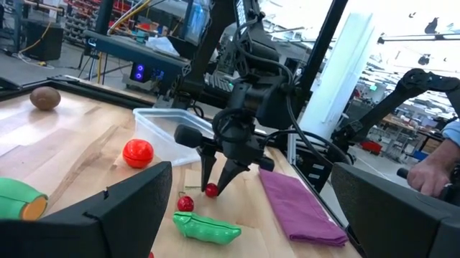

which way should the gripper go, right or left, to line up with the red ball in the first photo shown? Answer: left
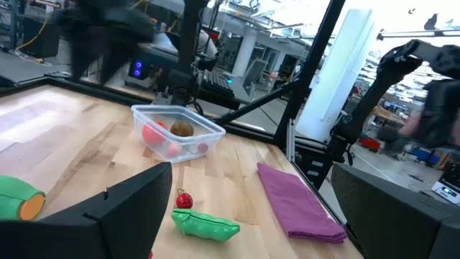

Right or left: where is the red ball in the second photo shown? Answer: left
